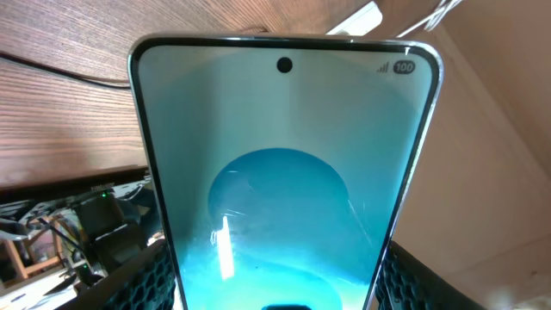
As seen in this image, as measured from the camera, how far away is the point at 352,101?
0.071m

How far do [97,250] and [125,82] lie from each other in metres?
0.286

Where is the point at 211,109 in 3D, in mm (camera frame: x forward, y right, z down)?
(73, -17, -12)

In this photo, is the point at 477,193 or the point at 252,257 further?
the point at 477,193

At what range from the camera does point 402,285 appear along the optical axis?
80 mm

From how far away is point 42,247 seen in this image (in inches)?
84.57

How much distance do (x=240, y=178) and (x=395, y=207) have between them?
48mm

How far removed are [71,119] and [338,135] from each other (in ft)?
1.048

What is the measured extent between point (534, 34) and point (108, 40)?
0.705 m

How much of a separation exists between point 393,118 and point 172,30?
24.4cm

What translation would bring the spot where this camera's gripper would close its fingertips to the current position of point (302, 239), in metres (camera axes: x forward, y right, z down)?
(-0.003, 0.010, -0.006)

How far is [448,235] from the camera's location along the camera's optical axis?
2.651 feet

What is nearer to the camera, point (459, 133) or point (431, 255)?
point (459, 133)

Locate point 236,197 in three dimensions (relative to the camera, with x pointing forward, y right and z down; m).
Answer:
(0.085, -0.012, 0.013)

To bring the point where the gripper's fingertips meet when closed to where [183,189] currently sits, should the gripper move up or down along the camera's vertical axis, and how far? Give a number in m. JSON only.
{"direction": "up", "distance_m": 0.024}

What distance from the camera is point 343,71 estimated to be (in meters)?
0.068

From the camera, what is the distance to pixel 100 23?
20.6 centimetres

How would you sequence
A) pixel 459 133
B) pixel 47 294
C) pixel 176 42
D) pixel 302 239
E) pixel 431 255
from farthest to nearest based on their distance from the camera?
pixel 47 294
pixel 431 255
pixel 459 133
pixel 302 239
pixel 176 42

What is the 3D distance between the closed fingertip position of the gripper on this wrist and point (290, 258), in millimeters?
6

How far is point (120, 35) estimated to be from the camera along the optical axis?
226 mm

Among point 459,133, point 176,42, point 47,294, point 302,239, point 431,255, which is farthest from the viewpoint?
point 47,294

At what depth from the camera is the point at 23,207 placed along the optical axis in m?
0.384

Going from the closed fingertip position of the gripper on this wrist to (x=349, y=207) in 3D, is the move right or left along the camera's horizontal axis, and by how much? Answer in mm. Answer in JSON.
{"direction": "right", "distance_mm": 23}

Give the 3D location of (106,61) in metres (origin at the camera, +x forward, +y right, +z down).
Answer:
(0.244, -0.150, -0.083)

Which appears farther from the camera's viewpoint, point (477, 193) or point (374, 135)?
point (477, 193)

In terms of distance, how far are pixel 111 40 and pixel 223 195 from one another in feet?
0.696

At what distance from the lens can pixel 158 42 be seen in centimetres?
6.7
